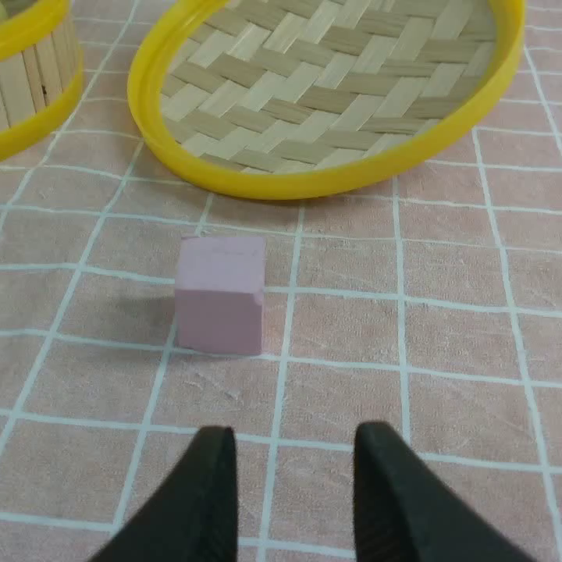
estimated width of the small pink cube at column 220, row 266: 3.3cm
